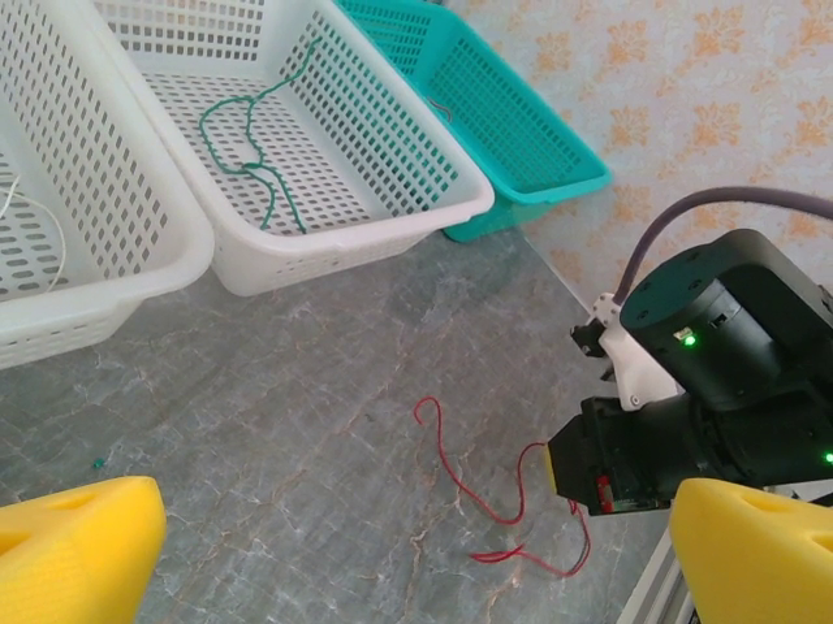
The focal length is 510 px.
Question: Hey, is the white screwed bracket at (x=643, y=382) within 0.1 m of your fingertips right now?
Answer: No.

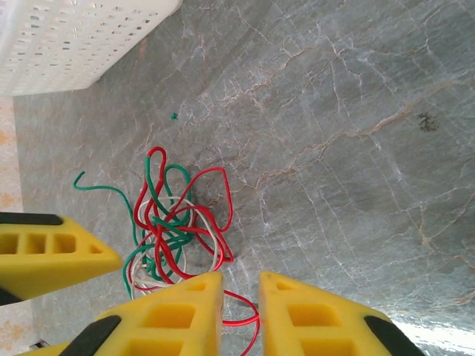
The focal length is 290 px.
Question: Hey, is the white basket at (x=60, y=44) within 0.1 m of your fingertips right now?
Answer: No.

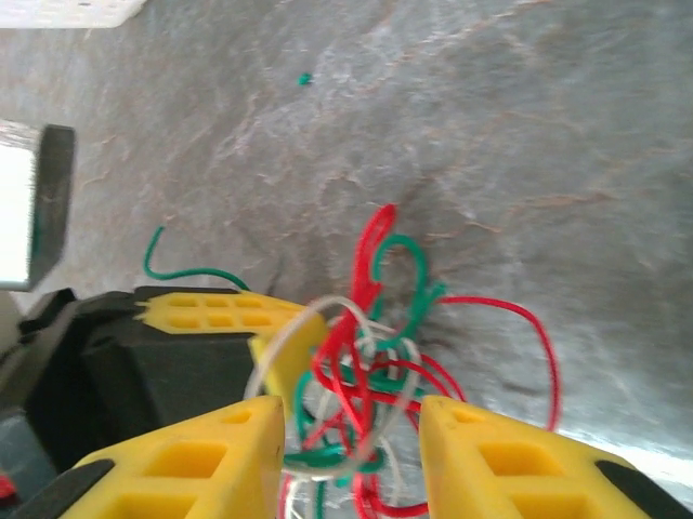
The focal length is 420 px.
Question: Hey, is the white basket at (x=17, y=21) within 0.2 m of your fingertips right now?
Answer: No.

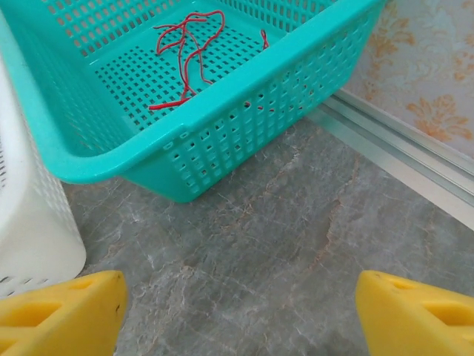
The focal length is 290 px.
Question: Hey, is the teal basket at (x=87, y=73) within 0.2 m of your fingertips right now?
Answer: No.

